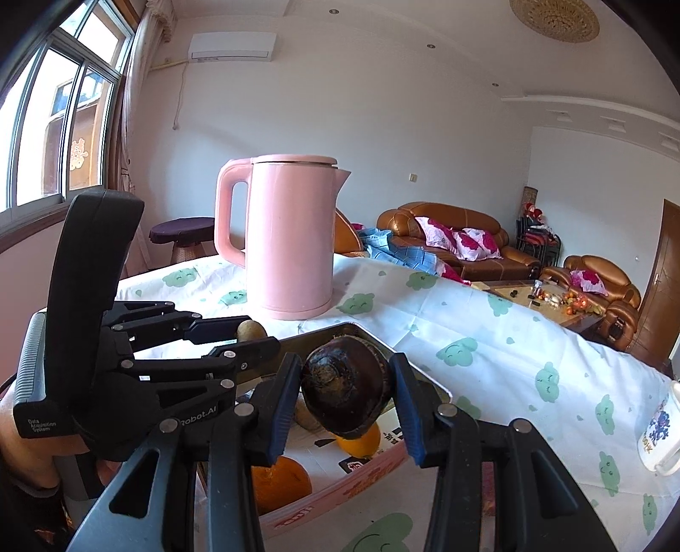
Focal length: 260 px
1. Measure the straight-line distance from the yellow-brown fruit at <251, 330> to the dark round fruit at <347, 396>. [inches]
approx. 4.1 inches
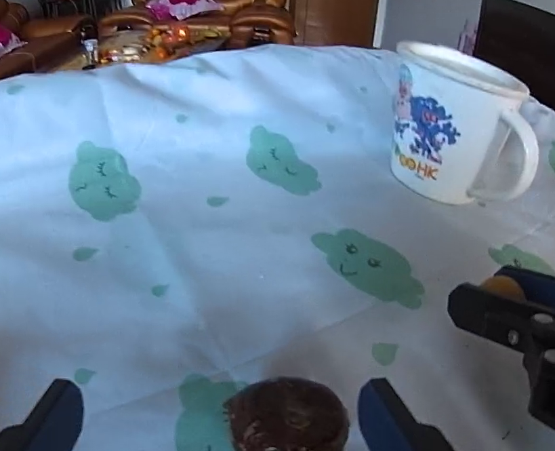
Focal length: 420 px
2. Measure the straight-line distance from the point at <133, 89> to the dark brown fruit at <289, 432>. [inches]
approx. 9.7 inches
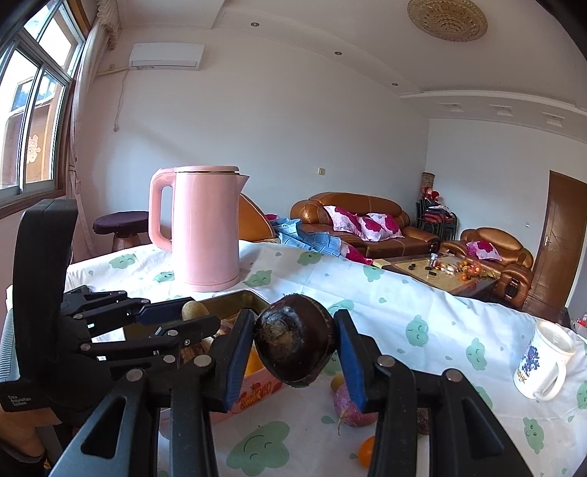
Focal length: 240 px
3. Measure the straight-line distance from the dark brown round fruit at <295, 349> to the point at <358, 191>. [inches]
approx. 137.7 inches
